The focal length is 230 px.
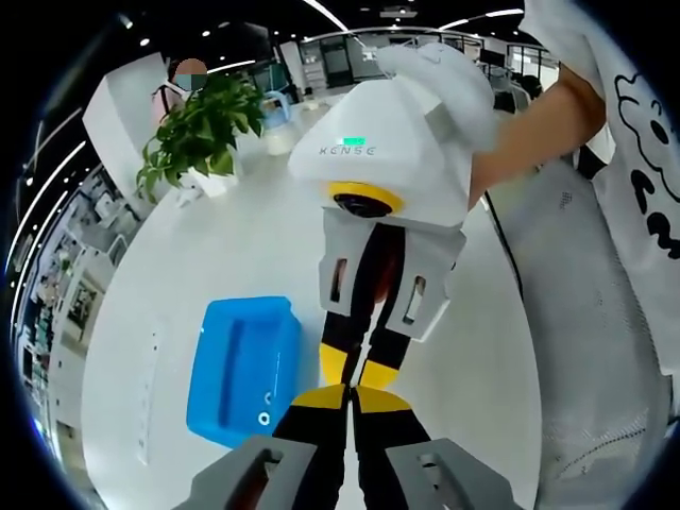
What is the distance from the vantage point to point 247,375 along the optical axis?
0.814 ft

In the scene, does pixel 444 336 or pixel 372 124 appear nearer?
pixel 372 124

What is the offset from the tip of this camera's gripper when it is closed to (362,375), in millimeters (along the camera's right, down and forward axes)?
(4, 8, 24)

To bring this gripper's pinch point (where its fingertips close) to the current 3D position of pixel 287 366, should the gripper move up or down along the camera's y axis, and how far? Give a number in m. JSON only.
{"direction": "down", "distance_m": 0.040}

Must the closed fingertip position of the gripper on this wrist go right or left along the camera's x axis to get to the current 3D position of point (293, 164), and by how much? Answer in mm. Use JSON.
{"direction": "left", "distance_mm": 26}

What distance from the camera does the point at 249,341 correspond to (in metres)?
0.28

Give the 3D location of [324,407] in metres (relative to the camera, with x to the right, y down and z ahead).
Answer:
(-0.011, 0.055, 0.082)

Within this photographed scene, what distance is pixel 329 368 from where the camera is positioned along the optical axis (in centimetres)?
14.9

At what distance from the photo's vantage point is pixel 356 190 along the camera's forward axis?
7.5 centimetres

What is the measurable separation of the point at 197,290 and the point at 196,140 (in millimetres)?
334

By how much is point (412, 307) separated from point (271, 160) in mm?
649

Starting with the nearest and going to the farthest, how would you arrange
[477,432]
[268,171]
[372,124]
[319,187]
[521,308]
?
[372,124] < [319,187] < [477,432] < [521,308] < [268,171]

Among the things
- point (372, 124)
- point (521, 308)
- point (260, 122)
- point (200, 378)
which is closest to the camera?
point (372, 124)

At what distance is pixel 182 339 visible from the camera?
11.61 inches

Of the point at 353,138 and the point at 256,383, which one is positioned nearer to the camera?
the point at 353,138

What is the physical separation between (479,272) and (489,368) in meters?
0.13

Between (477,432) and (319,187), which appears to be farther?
(477,432)

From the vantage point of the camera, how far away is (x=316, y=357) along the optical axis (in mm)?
251

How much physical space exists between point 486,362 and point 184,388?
42.2cm

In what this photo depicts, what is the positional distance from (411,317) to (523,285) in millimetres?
231

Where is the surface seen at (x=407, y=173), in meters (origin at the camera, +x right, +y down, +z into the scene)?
(0.017, -0.032, 0.063)

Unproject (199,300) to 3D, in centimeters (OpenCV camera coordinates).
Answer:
(-27.3, 4.5, 33.5)

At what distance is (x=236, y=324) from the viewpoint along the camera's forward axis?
0.28 metres

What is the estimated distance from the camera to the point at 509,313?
231 millimetres

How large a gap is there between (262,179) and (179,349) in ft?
1.50

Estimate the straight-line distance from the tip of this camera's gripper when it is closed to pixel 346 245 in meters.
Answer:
0.08

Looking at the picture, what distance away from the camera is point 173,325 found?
0.31m
